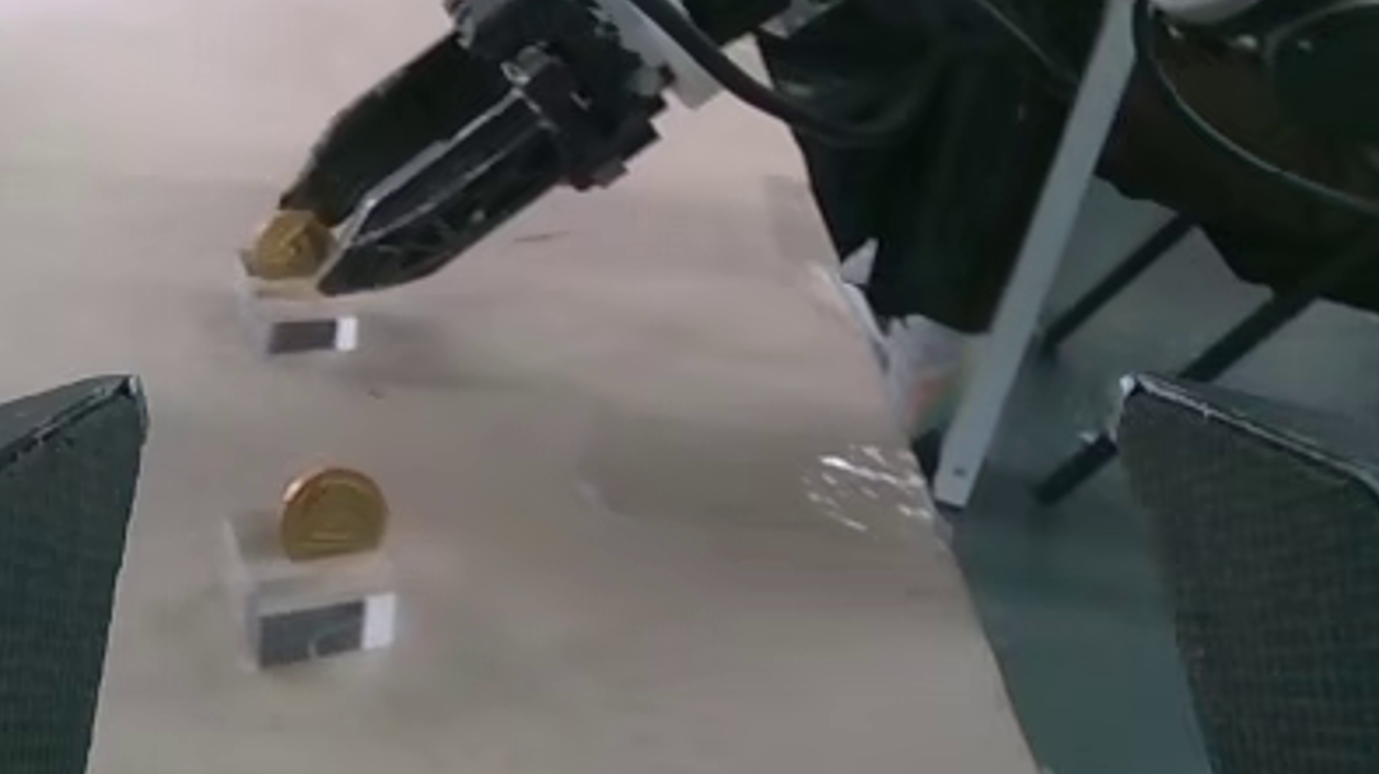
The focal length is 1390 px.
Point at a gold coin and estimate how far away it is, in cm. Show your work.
Location: (337, 506)
Opposite edges: (281, 516), (386, 516)
Size in the image = 386 - 281 = 105 px
Physical size ~ 2.1 cm
Distance = focal length * physical size / size in the image = 1390 * 2.1 / 105 = 27.8 cm
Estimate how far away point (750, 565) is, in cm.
31.2
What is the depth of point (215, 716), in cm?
25.5
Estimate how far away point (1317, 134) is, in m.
0.371
